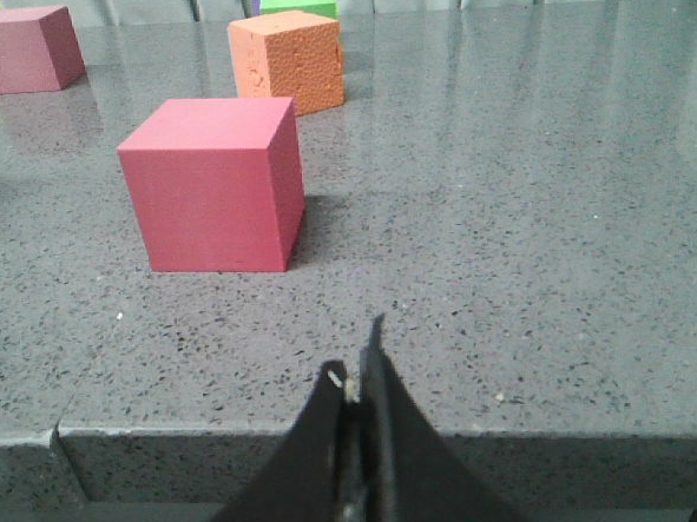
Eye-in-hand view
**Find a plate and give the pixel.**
I'd need a view that shows the plate, and this one doesn't.

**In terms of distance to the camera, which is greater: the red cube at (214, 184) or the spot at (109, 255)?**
Checking the red cube at (214, 184) against the spot at (109, 255), the farther from the camera turns out to be the spot at (109, 255).

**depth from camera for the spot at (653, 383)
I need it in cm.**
In camera coordinates, the spot at (653, 383) has a depth of 19.4 cm.

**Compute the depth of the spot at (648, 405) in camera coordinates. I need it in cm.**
Judging by eye, the spot at (648, 405) is 18.7 cm from the camera.

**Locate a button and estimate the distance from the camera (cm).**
I can't see the button here.

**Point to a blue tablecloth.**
This photo doesn't show any blue tablecloth.

